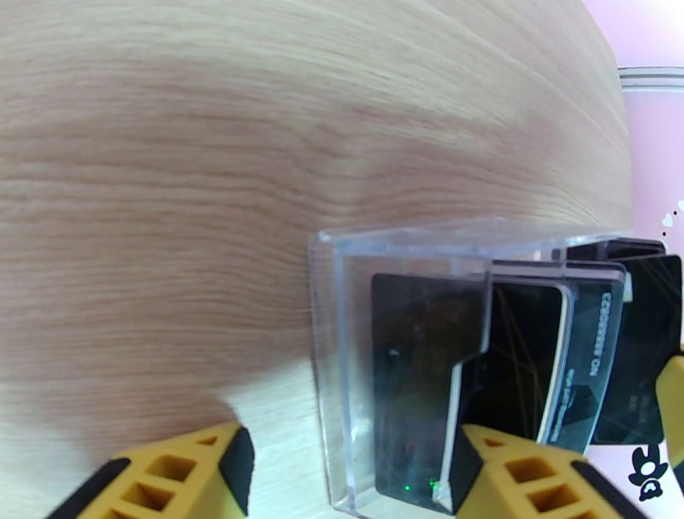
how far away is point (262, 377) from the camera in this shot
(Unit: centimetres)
Depth: 9.5 centimeters.
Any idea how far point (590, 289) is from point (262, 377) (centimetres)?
That's roughly 9.7 centimeters.
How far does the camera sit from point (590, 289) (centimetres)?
Around 8.4 centimeters.
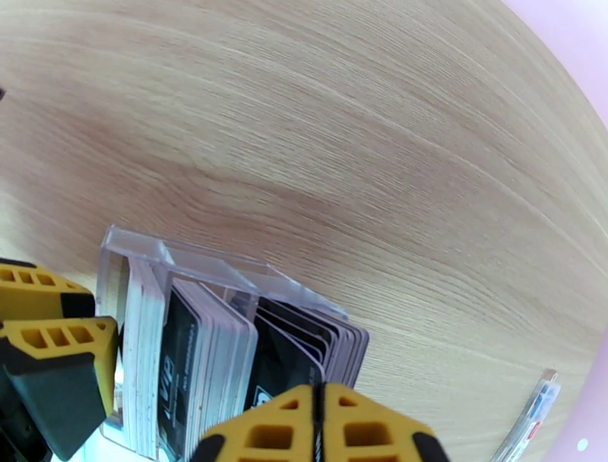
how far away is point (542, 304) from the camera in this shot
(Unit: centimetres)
Depth: 22.8 centimeters.
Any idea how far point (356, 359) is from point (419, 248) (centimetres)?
That's roughly 10.5 centimeters.
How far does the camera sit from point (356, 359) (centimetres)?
Around 10.4 centimeters.
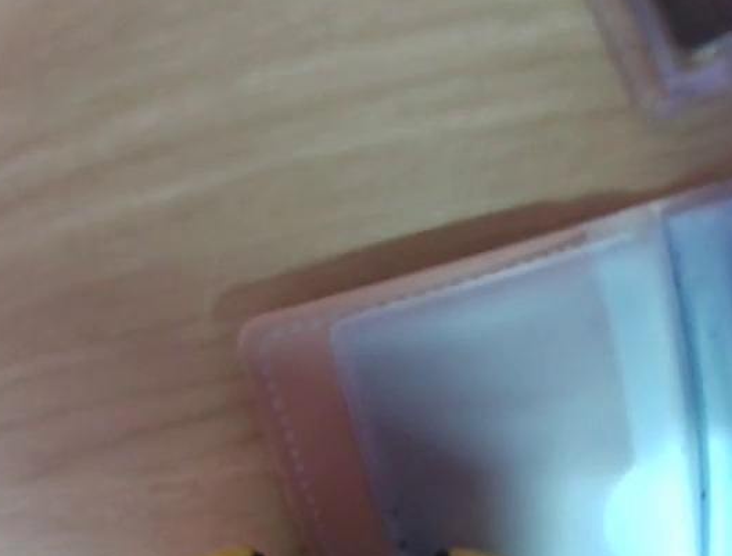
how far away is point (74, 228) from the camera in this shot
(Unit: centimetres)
Depth: 9.4 centimeters.
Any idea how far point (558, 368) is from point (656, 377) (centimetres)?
That's roughly 2.1 centimeters.
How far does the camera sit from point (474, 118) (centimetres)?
Around 9.6 centimeters.
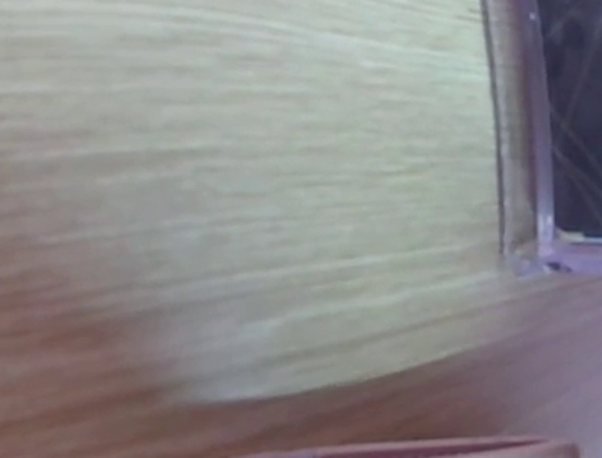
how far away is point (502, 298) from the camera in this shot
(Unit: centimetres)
Depth: 12.7 centimeters.
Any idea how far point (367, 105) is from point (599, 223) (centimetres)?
That's roughly 5.9 centimeters.
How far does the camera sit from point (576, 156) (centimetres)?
Around 12.2 centimeters.
